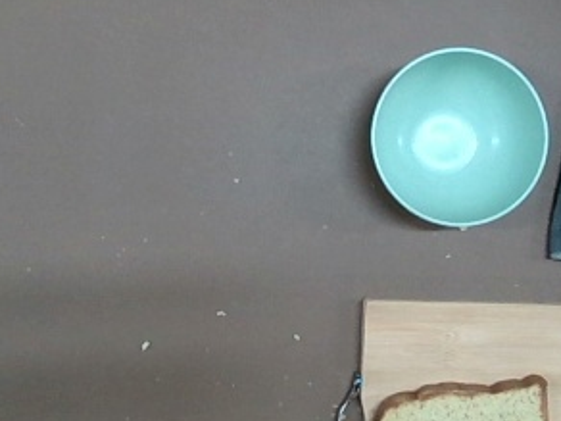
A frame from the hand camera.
Is the width of the green bowl located at 458,127 under 200 mm?
(A) Yes (B) No
(A) Yes

The location of the cutting board located at 415,343: how do I move the green bowl located at 458,127 there, using the camera's left/right, up/down and forward/back?
(A) 34 mm to the right / 172 mm down / 1 mm back (B) 34 mm to the right / 172 mm up / 1 mm back (C) 34 mm to the left / 172 mm down / 1 mm back (D) 34 mm to the left / 172 mm up / 1 mm back
(C) 34 mm to the left / 172 mm down / 1 mm back

